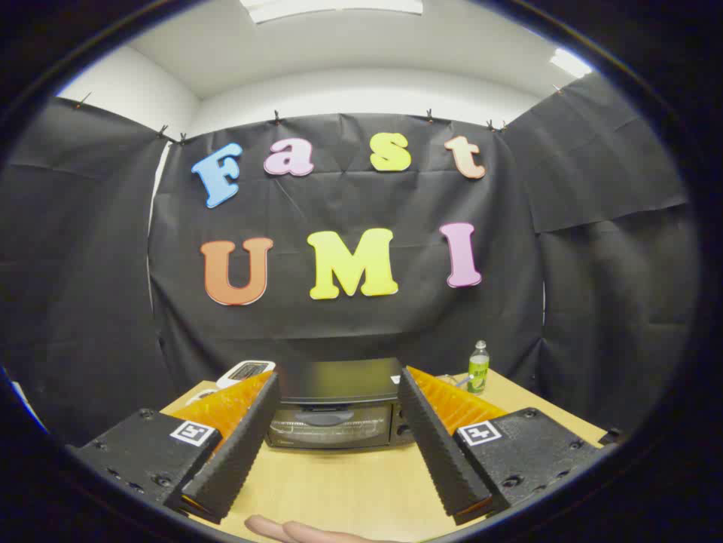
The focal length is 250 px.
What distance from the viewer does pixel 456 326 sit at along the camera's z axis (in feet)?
3.277

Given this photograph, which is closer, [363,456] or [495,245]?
[363,456]

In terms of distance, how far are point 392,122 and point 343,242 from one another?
0.881m

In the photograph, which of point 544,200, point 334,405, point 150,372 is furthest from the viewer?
point 544,200

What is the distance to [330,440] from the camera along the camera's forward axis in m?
0.385

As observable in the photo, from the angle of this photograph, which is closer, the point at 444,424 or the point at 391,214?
the point at 444,424

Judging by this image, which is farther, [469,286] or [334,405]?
[469,286]

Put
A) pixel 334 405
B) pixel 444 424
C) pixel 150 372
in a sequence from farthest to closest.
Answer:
1. pixel 150 372
2. pixel 334 405
3. pixel 444 424

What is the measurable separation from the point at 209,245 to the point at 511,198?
1554mm

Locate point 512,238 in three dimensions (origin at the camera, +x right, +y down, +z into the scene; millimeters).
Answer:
(771, -197, 1080)

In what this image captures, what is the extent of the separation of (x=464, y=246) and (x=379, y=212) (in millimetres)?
429

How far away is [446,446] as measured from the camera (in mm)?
61

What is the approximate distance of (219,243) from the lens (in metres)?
0.984

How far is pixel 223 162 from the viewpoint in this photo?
1070mm

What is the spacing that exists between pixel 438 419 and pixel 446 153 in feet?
4.671

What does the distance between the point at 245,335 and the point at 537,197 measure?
1.675 meters

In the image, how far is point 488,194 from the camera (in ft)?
3.604

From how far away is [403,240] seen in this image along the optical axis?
1.080m

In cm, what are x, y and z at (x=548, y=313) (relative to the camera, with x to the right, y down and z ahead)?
(98.1, 23.0, 99.3)

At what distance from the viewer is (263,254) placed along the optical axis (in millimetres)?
1008

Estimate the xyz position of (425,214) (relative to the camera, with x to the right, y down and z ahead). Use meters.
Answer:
(0.302, -0.303, 1.095)

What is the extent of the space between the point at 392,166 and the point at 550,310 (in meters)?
1.166

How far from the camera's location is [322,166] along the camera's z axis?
3.604 ft
